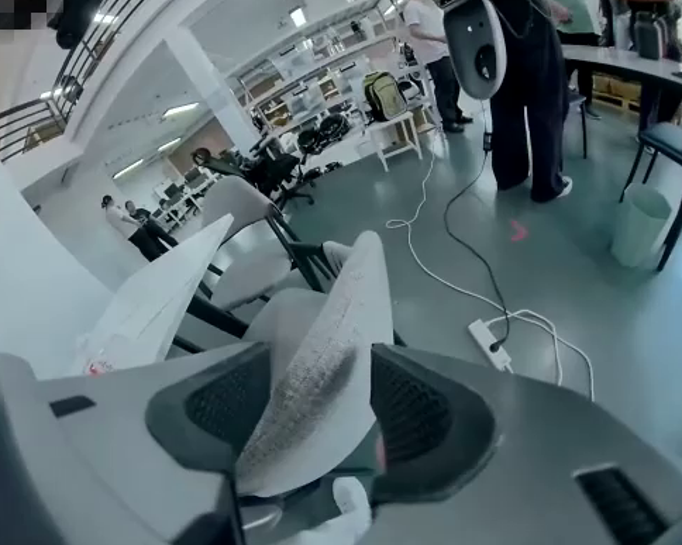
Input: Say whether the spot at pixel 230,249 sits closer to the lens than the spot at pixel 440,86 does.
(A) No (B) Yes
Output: (A) No
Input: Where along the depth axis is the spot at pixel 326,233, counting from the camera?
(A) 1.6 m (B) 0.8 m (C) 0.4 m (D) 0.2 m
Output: (A) 1.6 m
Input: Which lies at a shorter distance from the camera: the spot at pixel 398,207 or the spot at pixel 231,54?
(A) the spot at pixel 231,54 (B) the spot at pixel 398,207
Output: (B) the spot at pixel 398,207
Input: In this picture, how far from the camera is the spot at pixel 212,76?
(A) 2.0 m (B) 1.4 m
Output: (B) 1.4 m
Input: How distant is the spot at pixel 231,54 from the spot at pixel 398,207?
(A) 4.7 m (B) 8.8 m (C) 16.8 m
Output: (A) 4.7 m
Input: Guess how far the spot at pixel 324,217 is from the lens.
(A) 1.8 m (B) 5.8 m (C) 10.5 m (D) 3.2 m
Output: (A) 1.8 m
